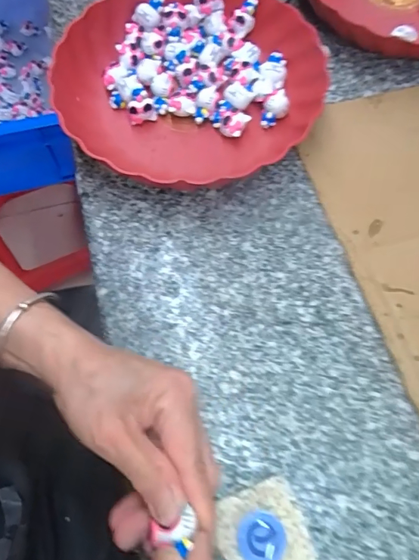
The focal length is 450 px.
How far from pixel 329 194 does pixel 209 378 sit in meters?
0.191

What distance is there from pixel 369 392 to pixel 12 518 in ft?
0.851

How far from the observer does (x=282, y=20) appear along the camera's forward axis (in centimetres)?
42.2

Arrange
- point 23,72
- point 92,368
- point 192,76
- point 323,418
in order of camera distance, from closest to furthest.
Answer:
point 92,368 < point 323,418 < point 192,76 < point 23,72

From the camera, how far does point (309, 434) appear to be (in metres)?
0.336

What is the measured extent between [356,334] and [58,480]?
0.928ft

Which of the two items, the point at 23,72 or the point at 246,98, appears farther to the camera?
the point at 23,72

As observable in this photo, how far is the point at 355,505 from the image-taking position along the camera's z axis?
32.2 cm

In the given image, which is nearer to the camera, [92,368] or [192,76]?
[92,368]

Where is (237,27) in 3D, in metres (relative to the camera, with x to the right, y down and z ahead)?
(0.028, -0.260, 0.433)

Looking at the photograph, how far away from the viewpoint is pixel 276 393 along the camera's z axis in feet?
1.126

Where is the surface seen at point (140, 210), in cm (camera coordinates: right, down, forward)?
(-6.3, -6.5, 39.1)

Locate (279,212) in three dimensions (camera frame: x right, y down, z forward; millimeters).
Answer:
(60, -63, 394)

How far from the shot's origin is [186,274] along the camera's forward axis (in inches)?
14.65

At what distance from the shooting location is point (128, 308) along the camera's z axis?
0.360 m

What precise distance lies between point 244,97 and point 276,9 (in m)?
0.101

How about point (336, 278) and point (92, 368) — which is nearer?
point (92, 368)

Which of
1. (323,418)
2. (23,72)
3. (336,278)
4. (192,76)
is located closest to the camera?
(323,418)

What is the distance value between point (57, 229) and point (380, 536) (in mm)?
1104

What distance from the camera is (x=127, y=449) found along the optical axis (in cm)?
24.0

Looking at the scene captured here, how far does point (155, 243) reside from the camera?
38.0 centimetres

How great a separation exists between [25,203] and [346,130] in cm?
99.9

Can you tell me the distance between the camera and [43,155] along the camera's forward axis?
1.970ft
